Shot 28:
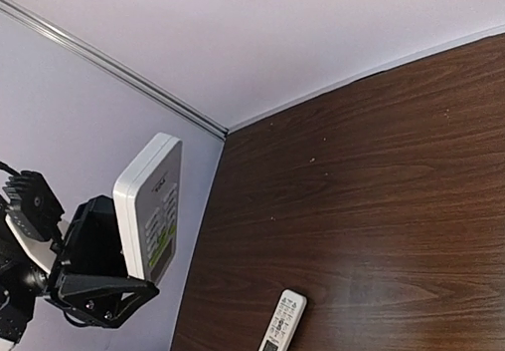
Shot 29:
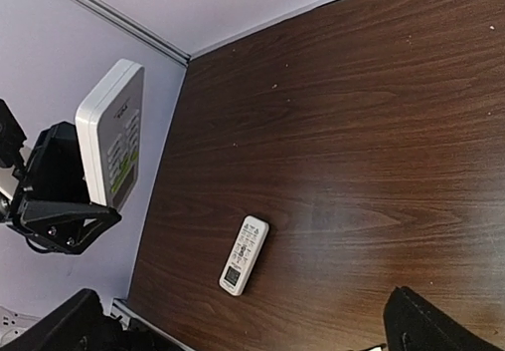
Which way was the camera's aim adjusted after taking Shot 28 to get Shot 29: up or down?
down
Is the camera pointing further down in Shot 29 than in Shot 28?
yes
